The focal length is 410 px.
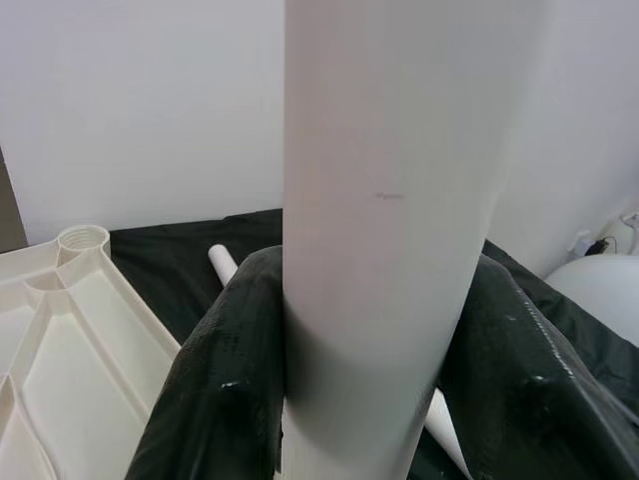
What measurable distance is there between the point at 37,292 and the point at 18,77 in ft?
0.78

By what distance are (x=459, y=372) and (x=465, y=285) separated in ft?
0.05

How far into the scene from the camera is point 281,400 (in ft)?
0.23

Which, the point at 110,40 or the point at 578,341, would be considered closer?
the point at 110,40

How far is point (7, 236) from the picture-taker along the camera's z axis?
429mm

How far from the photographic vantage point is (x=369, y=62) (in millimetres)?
53

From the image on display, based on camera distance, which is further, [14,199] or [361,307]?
[14,199]

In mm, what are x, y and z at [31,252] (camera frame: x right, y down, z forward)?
(-324, 15, 448)

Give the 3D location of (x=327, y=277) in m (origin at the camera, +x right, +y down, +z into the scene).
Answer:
(0.001, 0.006, 0.062)

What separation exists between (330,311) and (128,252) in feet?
1.69

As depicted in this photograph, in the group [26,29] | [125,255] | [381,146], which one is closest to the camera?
[381,146]

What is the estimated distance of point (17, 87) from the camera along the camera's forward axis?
38.4 cm

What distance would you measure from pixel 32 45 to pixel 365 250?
1.501 ft

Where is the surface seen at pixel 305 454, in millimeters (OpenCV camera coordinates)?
(-3, 45, 85)

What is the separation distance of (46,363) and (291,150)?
0.46m

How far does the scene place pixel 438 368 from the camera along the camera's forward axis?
7.3 centimetres

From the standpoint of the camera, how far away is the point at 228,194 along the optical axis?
56.3 cm

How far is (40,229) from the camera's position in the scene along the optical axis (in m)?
0.44

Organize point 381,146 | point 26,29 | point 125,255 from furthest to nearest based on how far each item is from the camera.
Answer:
point 125,255, point 26,29, point 381,146

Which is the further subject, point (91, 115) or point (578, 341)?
point (578, 341)

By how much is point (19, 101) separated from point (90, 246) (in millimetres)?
171

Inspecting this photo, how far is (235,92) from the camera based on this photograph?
50.1 cm

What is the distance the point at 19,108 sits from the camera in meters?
0.39
